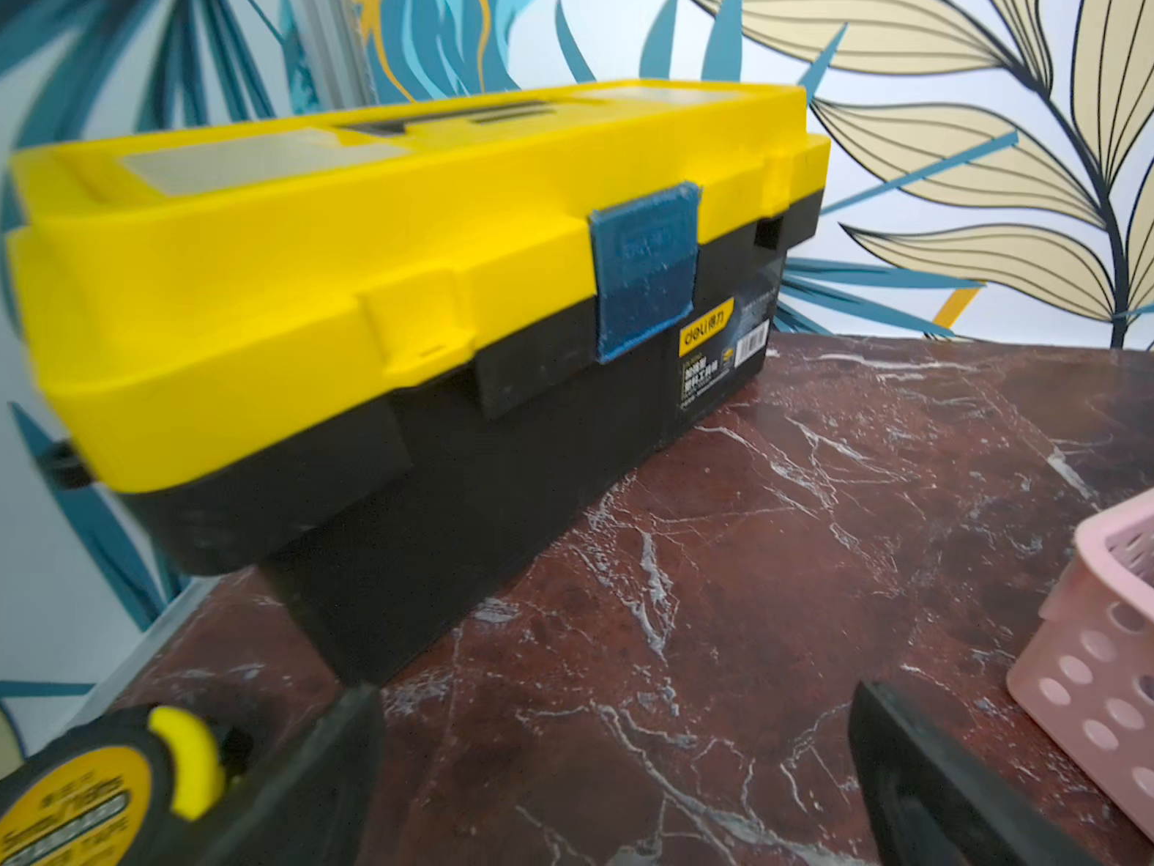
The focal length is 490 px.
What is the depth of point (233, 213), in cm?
11.0
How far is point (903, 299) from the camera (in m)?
0.446
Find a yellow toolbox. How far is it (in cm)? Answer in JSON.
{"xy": [374, 327], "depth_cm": 13.5}
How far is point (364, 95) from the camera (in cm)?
40.2
